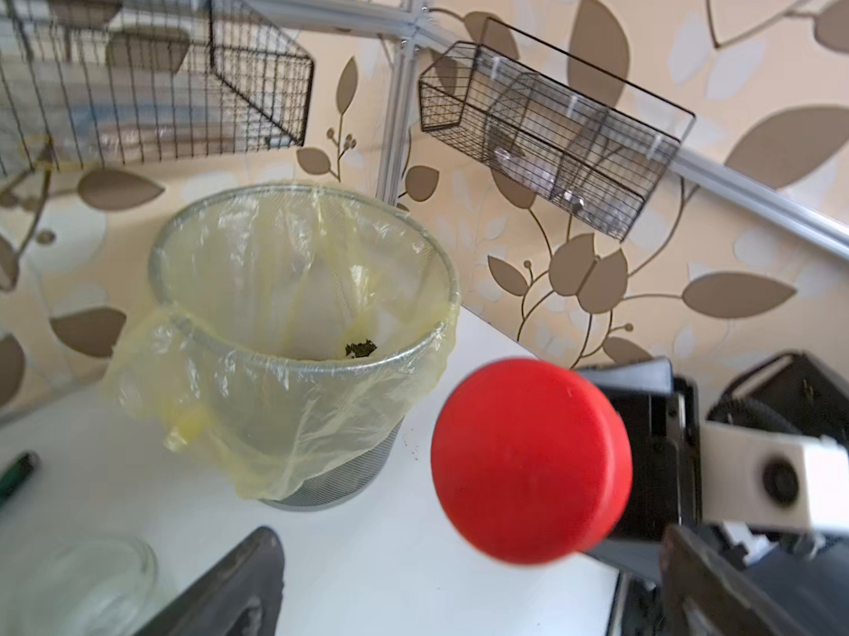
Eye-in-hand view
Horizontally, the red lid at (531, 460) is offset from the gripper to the right.
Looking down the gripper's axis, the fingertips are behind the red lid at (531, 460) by 32mm.
